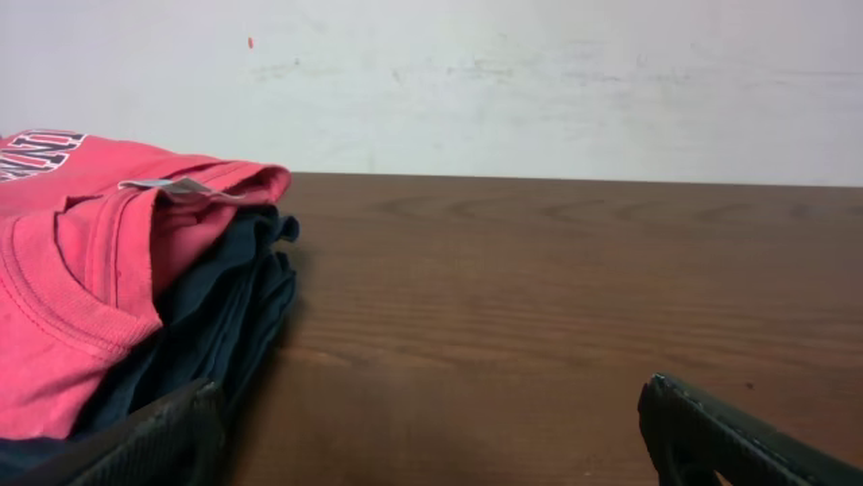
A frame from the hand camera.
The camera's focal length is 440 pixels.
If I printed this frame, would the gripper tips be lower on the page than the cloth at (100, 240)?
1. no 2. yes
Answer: 2. yes
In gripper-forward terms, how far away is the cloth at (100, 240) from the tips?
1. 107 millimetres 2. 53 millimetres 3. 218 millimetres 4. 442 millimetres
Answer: 1. 107 millimetres
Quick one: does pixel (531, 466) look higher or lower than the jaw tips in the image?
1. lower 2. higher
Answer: 1. lower
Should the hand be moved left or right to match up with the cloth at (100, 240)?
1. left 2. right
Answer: 1. left
